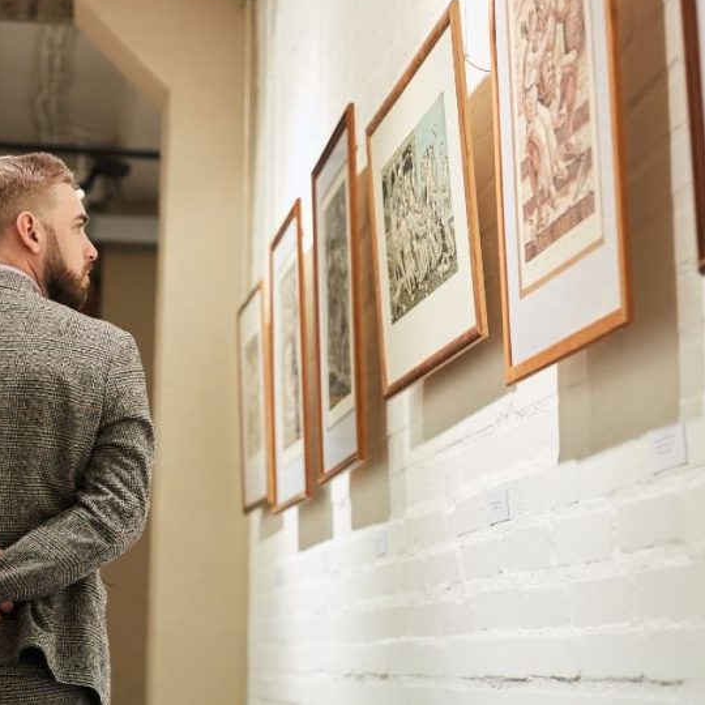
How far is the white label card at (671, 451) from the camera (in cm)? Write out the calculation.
Edges: (670, 425), (669, 470)
Real size: about 5.8 cm
Size in pixels = sqrt((670 - 669)^2 + (470 - 425)^2) = 45 px
Focal length: about 1500 px
Depth = focal length * real size / size in pixels = 1500 * 5.8 / 45 = 193.3 cm
